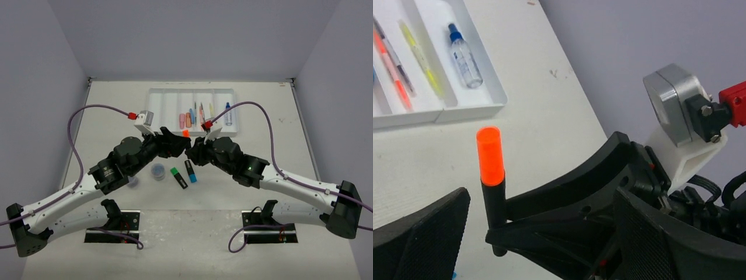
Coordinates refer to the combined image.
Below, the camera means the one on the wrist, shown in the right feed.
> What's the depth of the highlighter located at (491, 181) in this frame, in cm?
19.1 cm.
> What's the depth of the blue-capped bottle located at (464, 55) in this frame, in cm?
51.2 cm.
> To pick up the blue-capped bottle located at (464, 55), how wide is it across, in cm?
3.4 cm.
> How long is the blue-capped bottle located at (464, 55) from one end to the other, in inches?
5.2 in.
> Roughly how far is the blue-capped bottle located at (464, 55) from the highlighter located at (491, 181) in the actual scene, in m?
0.400 m.
